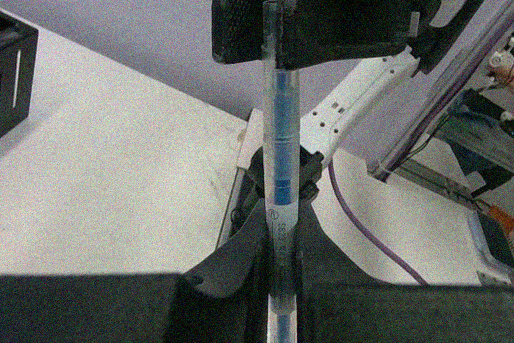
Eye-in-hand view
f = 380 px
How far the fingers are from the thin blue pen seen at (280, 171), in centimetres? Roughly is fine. 5 centimetres.
